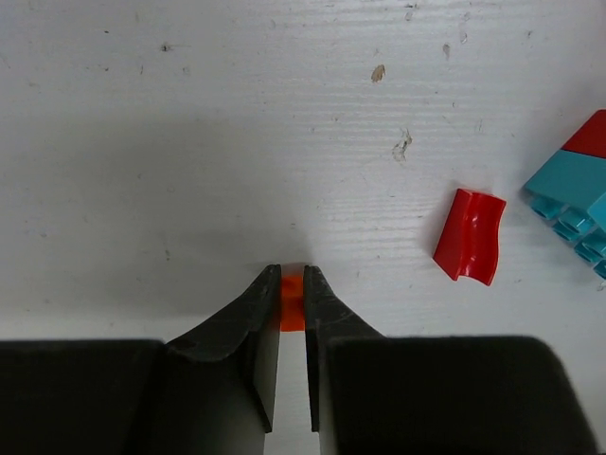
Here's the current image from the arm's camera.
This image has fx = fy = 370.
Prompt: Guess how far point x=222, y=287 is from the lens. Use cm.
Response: 15.1 cm

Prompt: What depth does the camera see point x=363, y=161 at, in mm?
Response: 137 mm

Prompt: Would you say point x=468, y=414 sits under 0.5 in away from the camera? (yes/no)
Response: No

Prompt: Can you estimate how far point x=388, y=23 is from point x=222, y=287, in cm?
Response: 11.4 cm

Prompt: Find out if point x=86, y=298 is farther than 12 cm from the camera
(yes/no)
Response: Yes

